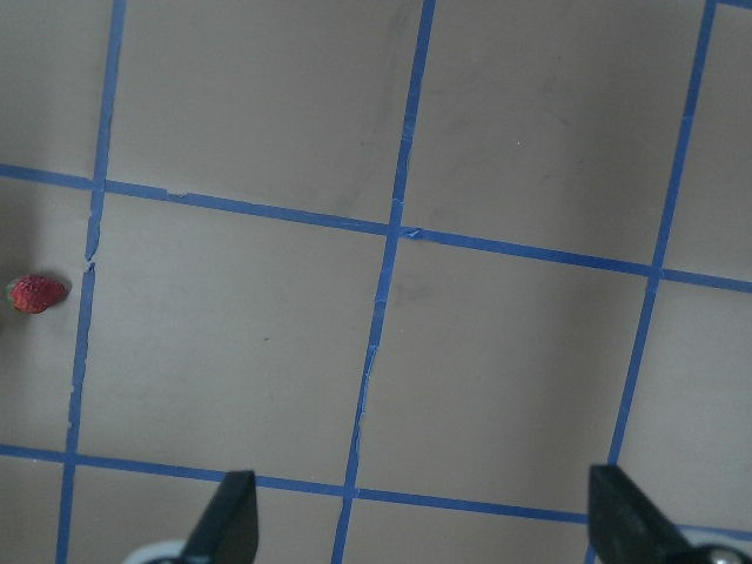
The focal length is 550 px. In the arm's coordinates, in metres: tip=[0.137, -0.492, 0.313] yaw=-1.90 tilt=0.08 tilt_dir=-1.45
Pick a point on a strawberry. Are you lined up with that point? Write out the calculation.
Strawberry: pixel (32, 294)
Going straight down, the gripper lands at: (369, 326)
Gap right in the image ≈ -0.263 m
Gap up in the image ≈ 0.037 m
Image right, in the arm's axes = (cos(yaw), sin(yaw)) = (cos(-1.90), sin(-1.90)) = (-0.323, -0.946)
Image up, in the arm's axes = (-sin(yaw), cos(yaw)) = (0.946, -0.323)
Move = gap right × image right + gap up × image up = -0.263 × (-0.323, -0.946) + 0.037 × (0.946, -0.323) = (0.120, 0.237) m
Goal = tip + move = (0.137, -0.492) + (0.120, 0.237) = (0.257, -0.255) m
Length of the move = √(0.120² + 0.237²) = 0.266 m
Lined up (within 0.02 m)? 0.266 ≥ 0.02, so no
